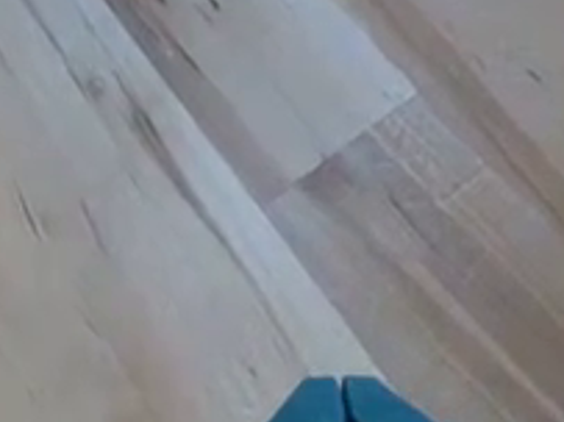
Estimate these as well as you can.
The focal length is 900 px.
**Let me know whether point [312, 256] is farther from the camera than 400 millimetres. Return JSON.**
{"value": false}

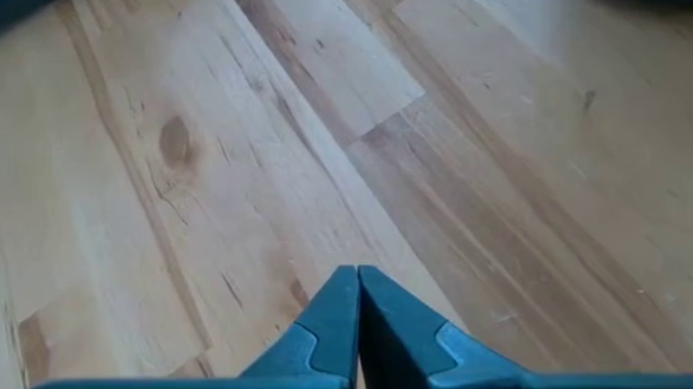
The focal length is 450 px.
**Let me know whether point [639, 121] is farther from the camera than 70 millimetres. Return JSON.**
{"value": true}

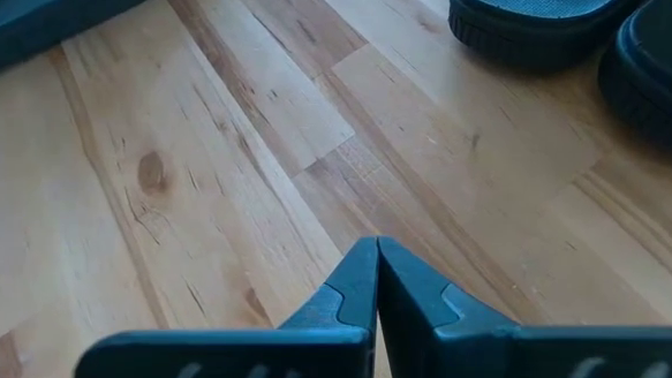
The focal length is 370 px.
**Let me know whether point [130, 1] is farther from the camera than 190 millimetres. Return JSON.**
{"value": true}

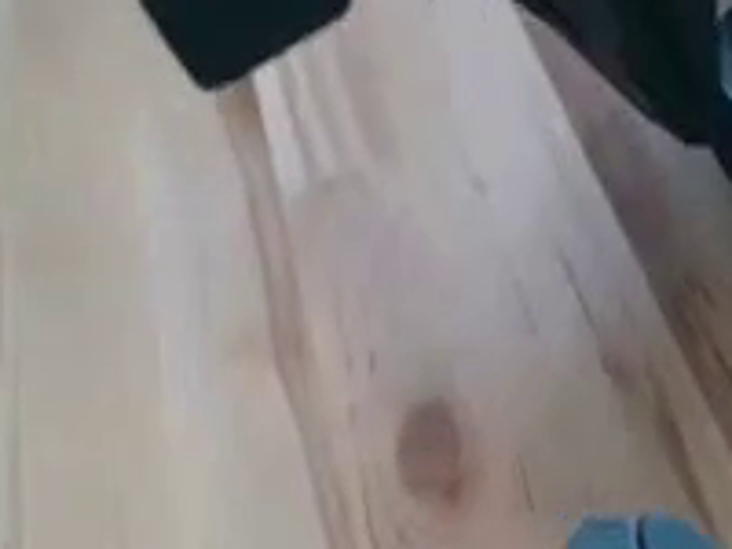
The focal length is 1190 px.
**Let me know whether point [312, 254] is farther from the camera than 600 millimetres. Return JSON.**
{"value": false}

